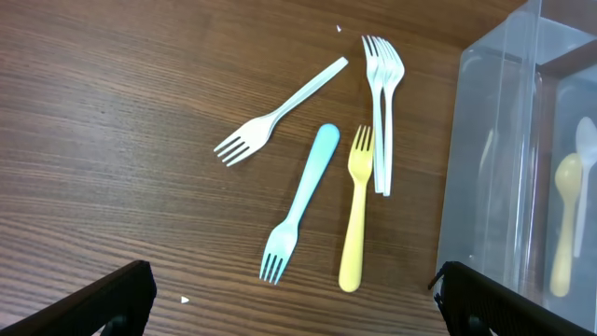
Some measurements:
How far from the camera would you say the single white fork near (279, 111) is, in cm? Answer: 29.2 centimetres
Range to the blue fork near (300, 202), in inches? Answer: 11.3 inches
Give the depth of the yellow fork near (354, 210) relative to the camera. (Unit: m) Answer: 0.296 metres
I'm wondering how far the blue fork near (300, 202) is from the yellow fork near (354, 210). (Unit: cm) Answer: 5.4 centimetres
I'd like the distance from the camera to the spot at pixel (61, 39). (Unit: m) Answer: 0.263 metres
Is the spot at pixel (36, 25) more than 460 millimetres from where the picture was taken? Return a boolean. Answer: False
